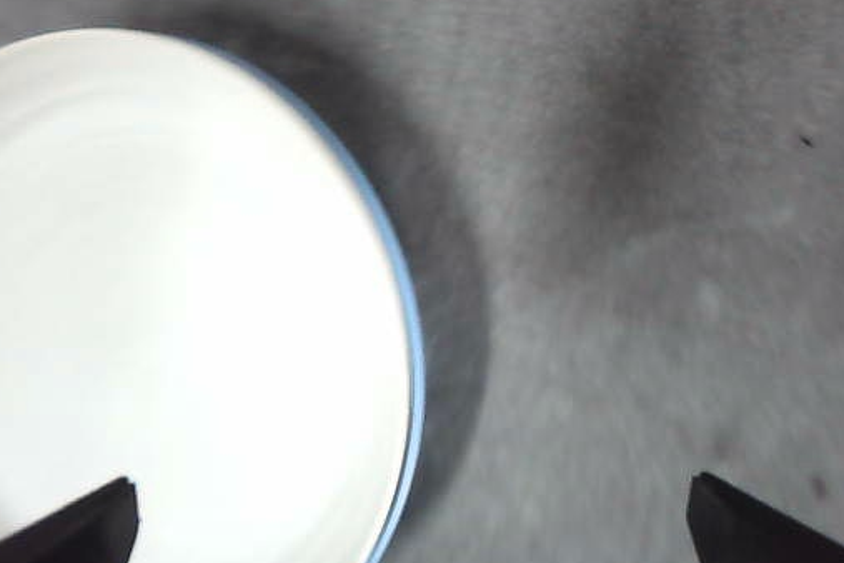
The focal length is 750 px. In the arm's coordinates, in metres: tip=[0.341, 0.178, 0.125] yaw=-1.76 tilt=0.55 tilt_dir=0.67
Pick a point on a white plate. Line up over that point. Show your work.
White plate: at (139, 275)
Spot straight below the gripper: (557, 419)
Error right in the image ~ -0.134 m
Error up in the image ~ 0.040 m
Image right, in the arm's axes = (cos(yaw), sin(yaw)) = (cos(-1.76), sin(-1.76)) = (-0.188, -0.982)
Image up, in the arm's axes = (-sin(yaw), cos(yaw)) = (0.982, -0.188)
Move = error right * image right + error up * image up = -0.134 * (-0.188, -0.982) + 0.040 * (0.982, -0.188) = (0.064, 0.124) m
New position = tip + move = (0.341, 0.178) + (0.064, 0.124) = (0.405, 0.302) m
Distance to move = sqrt(0.064**2 + 0.124**2) = 0.140 m
Lined up already (within 0.02 m)? 0.140 >= 0.02, so no
